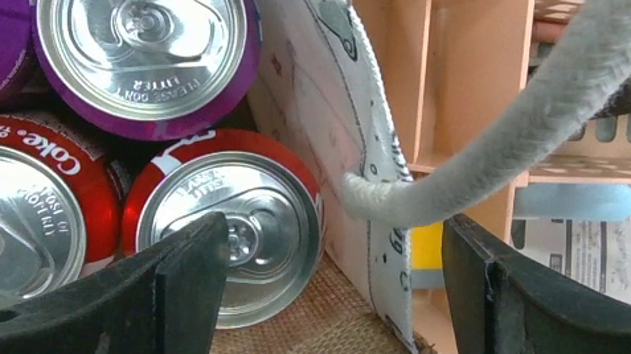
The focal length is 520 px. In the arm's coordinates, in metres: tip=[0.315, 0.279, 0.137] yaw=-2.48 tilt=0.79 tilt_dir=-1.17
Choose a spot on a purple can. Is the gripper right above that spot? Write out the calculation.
Purple can: pixel (148, 33)
Spot straight below the gripper: (335, 209)
Offset right in the picture: about -0.052 m
Offset up in the picture: about 0.052 m
Picture right, in the arm's axes = (cos(yaw), sin(yaw)) = (cos(-2.48), sin(-2.48)) = (-0.789, -0.614)
Picture up, in the arm's axes = (-sin(yaw), cos(yaw)) = (0.614, -0.789)
Move = offset right * picture right + offset up * picture up = -0.052 * (-0.789, -0.614) + 0.052 * (0.614, -0.789) = (0.073, -0.009) m
Target = tip + move = (0.315, 0.279) + (0.073, -0.009) = (0.388, 0.270) m
Length of the move = sqrt(0.073^2 + (-0.009)^2) = 0.074 m
Lined up (within 0.02 m)? 0.074 >= 0.02, so no
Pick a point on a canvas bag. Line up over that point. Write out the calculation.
Canvas bag: pixel (319, 95)
Spot straight below the gripper: (335, 209)
Offset right in the picture: about -0.006 m
Offset up in the picture: about 0.035 m
Picture right, in the arm's axes = (cos(yaw), sin(yaw)) = (cos(-2.48), sin(-2.48)) = (-0.789, -0.614)
Picture up, in the arm's axes = (-sin(yaw), cos(yaw)) = (0.614, -0.789)
Move = offset right * picture right + offset up * picture up = -0.006 * (-0.789, -0.614) + 0.035 * (0.614, -0.789) = (0.026, -0.024) m
Target = tip + move = (0.315, 0.279) + (0.026, -0.024) = (0.341, 0.255) m
Length of the move = sqrt(0.026^2 + (-0.024)^2) = 0.035 m
Lined up to begin with (within 0.02 m)? 0.035 >= 0.02, so no
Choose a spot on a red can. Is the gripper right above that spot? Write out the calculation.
Red can: pixel (240, 175)
Spot straight below the gripper: (335, 209)
Offset right in the picture: about -0.029 m
Offset up in the picture: about 0.012 m
Picture right, in the arm's axes = (cos(yaw), sin(yaw)) = (cos(-2.48), sin(-2.48)) = (-0.789, -0.614)
Picture up, in the arm's axes = (-sin(yaw), cos(yaw)) = (0.614, -0.789)
Move = offset right * picture right + offset up * picture up = -0.029 * (-0.789, -0.614) + 0.012 * (0.614, -0.789) = (0.030, 0.008) m
Target = tip + move = (0.315, 0.279) + (0.030, 0.008) = (0.345, 0.287) m
Length of the move = sqrt(0.030^2 + 0.008^2) = 0.031 m
Lined up (within 0.02 m)? 0.031 >= 0.02, so no
